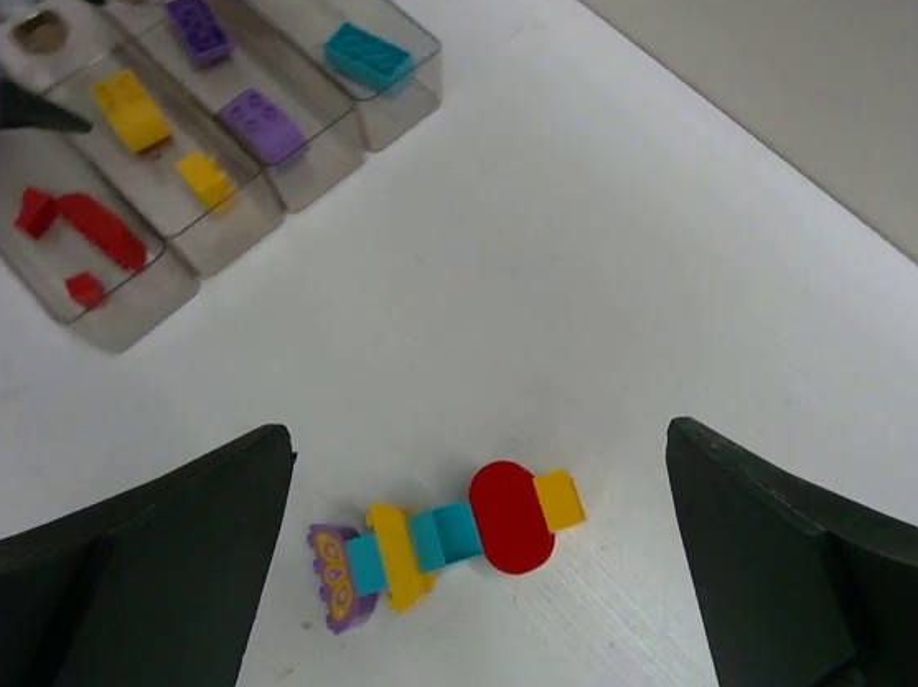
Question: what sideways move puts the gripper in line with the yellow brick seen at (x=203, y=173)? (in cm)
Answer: Left: 20.1 centimetres

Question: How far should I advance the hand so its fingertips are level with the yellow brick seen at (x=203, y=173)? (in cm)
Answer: Approx. 30.5 centimetres

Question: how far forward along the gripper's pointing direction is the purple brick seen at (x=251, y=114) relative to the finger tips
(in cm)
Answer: Approx. 34.4 centimetres

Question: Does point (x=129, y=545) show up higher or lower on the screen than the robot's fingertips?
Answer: Lower

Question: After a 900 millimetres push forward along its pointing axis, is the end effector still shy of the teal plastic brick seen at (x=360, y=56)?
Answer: No

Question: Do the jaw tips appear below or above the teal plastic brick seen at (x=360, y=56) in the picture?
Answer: Below

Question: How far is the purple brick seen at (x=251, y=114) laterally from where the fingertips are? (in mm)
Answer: Left: 171 millimetres

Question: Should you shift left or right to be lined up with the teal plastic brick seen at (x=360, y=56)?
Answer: Left

